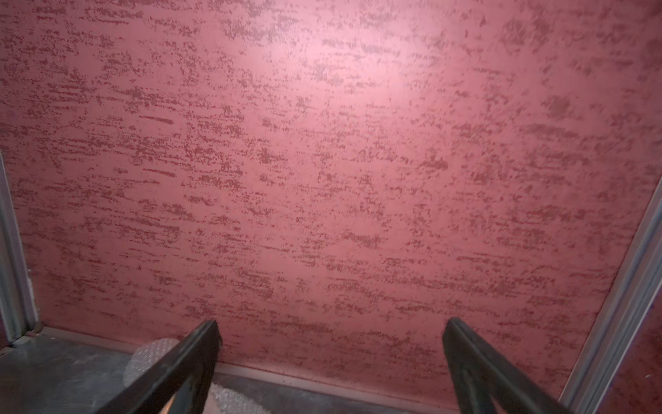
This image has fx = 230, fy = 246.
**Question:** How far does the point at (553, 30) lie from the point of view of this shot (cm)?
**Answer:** Approximately 32.0 cm.

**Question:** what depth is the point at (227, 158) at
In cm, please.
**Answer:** Approximately 40.6 cm.

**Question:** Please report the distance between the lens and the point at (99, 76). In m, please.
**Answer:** Approximately 0.397 m.

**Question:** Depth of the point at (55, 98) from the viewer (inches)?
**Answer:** Approximately 16.4 in.

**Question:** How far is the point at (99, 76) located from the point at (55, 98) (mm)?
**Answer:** Approximately 105 mm.

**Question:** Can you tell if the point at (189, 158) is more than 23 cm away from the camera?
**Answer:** Yes.

